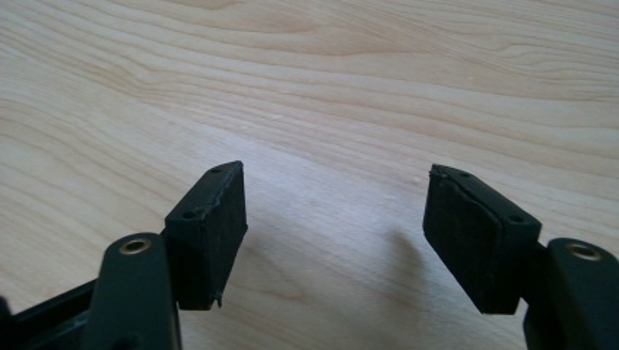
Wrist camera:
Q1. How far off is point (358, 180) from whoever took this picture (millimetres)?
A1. 125

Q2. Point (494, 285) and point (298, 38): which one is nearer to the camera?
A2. point (494, 285)

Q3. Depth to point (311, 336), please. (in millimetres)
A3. 97

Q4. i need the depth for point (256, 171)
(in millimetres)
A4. 126

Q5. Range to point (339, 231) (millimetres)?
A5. 114

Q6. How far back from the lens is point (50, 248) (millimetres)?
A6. 109

